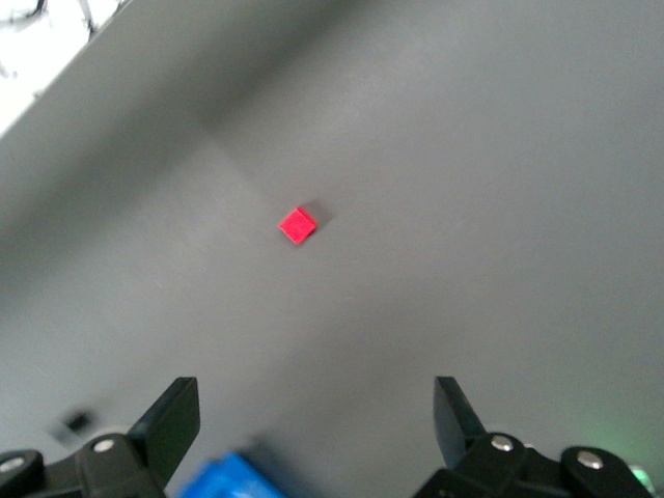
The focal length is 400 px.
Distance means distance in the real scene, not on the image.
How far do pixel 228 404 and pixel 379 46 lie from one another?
0.57 meters

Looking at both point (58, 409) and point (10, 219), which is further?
point (58, 409)

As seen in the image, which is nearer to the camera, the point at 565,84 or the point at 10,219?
the point at 565,84

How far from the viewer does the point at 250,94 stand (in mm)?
545

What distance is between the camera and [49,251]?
0.61 m

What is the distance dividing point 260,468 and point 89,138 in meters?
0.58

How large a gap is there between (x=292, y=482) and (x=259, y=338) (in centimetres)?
26.0

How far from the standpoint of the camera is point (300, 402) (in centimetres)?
63.3

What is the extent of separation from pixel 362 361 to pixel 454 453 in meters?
0.50

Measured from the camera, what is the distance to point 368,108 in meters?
0.54

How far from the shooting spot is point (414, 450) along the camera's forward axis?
0.64m

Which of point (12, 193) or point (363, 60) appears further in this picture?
point (12, 193)

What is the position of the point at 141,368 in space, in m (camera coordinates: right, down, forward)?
(-0.310, 0.190, 0.640)

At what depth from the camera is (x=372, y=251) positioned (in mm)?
578

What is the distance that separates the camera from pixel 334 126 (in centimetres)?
54.7

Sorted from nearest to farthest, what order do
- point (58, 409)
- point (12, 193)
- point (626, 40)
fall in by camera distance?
point (626, 40), point (12, 193), point (58, 409)

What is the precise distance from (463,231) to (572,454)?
487 mm

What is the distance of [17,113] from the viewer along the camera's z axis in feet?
1.86

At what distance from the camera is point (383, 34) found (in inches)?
20.44

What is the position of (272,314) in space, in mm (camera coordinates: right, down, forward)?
(-94, 97, 607)

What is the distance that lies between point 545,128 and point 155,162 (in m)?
0.54

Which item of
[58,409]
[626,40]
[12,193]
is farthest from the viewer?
[58,409]

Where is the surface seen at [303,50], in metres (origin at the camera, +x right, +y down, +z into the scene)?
(-0.041, -0.266, 0.529)
